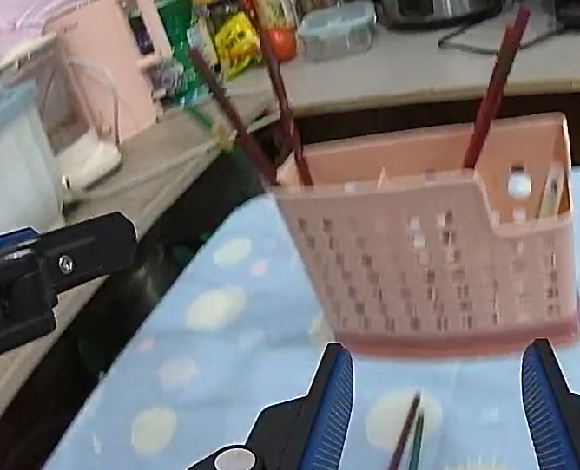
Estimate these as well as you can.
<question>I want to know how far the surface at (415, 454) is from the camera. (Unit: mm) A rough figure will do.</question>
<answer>306</answer>
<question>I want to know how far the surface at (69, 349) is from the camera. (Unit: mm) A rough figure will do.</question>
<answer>835</answer>
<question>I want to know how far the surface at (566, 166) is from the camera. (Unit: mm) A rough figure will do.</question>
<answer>299</answer>
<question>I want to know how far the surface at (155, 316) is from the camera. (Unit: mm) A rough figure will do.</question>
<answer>537</answer>
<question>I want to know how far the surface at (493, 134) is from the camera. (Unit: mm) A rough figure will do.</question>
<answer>318</answer>
